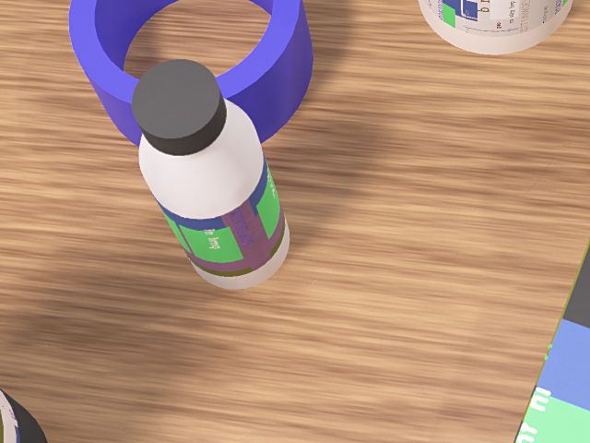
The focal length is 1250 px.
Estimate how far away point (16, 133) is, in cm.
56.3
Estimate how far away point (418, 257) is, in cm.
51.5
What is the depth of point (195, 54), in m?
0.568
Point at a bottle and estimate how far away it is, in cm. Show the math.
Pixel: (209, 175)
Endpoints: (154, 197), (262, 151)
Size in pixels = √((262 − 154)² + (197 − 151)²) = 117 px
Actual size ≈ 4.2 cm
Distance from the camera = focal length × actual size / size in pixels = 1250 × 4.2 / 117 = 44.9 cm
